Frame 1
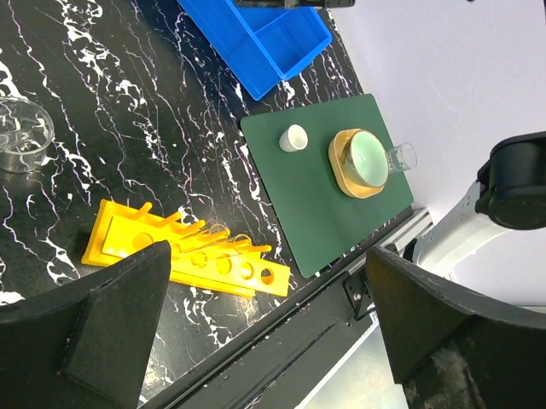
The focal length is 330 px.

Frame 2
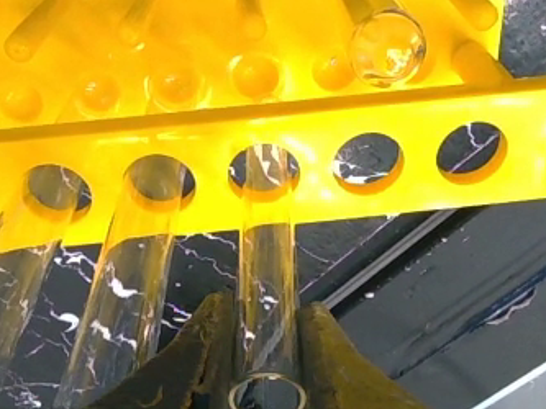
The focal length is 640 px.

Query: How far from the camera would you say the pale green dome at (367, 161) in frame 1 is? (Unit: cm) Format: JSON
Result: {"estimate_cm": 66.5}
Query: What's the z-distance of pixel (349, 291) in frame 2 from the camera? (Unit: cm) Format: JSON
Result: {"estimate_cm": 34.7}
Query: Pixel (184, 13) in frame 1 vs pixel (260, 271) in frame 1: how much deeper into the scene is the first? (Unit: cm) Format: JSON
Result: {"estimate_cm": 12.8}
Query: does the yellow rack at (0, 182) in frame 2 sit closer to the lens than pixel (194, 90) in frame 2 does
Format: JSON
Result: {"estimate": true}
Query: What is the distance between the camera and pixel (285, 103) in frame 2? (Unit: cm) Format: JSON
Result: {"estimate_cm": 18.8}
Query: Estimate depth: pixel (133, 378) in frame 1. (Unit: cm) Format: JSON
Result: {"estimate_cm": 10.8}
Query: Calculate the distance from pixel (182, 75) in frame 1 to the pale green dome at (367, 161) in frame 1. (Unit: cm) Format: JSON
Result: {"estimate_cm": 37.9}
